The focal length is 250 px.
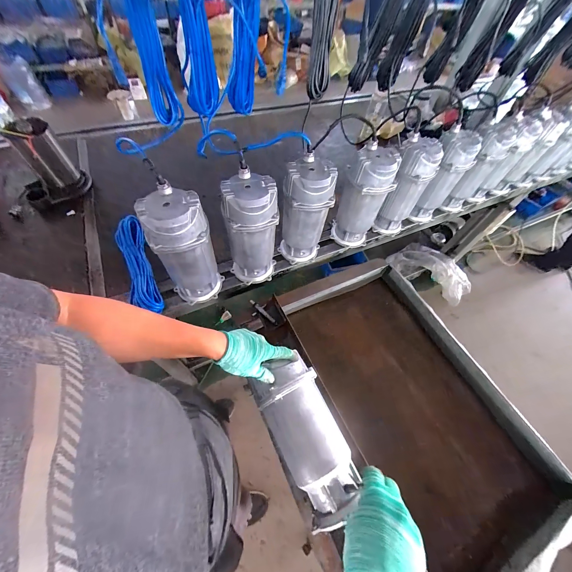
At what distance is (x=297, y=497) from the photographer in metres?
0.504

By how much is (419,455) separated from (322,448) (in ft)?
1.342

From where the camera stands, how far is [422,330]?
765 millimetres

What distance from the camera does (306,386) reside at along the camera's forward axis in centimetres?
49.8

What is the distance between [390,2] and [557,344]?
7.024 feet

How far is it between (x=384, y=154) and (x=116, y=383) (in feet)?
2.521

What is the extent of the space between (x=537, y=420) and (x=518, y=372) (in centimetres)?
28.6

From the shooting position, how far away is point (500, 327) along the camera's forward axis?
5.763 feet

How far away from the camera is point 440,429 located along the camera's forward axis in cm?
69.4

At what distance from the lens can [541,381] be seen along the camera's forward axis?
1.518m

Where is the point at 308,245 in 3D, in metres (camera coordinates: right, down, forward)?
(0.069, -0.123, 0.761)

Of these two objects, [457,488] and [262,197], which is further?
[457,488]

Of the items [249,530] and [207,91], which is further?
[249,530]

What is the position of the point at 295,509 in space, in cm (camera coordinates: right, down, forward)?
(4.2, 98.9, 110.0)

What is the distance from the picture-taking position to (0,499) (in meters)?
0.139

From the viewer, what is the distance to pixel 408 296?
80.0 centimetres

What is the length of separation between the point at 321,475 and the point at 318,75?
97.6cm

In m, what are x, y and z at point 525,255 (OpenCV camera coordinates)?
(1.917, -0.244, 1.982)

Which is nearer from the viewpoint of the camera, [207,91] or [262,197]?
[262,197]

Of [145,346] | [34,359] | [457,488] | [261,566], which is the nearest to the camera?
[34,359]

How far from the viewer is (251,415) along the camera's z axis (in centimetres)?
133.4

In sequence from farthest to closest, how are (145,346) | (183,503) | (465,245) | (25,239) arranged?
(465,245), (25,239), (145,346), (183,503)

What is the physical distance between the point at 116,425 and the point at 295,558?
4.182ft
